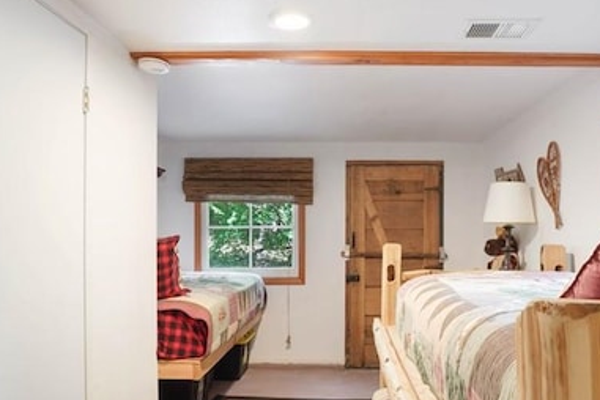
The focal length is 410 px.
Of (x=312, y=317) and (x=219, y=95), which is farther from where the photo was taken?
(x=312, y=317)

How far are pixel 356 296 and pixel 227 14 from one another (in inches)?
119

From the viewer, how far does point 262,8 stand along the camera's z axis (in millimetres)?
1628

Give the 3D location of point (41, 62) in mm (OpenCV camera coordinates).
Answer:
(-869, -464, 1531)

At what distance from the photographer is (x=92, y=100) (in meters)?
1.80

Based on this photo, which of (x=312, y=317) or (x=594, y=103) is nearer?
(x=594, y=103)

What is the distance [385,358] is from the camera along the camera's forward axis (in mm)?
1910

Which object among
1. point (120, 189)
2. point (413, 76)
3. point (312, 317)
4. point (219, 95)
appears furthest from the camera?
point (312, 317)

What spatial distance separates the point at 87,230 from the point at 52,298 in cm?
30

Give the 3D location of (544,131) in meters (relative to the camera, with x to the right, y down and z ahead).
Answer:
(1.64, -0.45, 2.57)

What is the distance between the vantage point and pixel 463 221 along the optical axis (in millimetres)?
3978

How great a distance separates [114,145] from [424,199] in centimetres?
295

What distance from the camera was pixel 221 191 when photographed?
4182mm

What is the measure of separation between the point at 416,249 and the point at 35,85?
3376 millimetres

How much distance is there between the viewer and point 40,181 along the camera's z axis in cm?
150

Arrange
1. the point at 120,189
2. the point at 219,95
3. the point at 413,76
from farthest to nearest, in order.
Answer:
the point at 219,95 → the point at 413,76 → the point at 120,189

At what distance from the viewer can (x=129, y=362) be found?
6.46 ft

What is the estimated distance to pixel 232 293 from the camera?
3.03 m

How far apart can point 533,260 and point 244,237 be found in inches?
108

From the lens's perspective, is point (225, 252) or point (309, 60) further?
point (225, 252)

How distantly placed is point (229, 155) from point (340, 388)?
247 cm

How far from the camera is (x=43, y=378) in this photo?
1.47 meters

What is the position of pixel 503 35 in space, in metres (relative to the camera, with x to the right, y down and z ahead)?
(0.89, -0.71, 1.71)
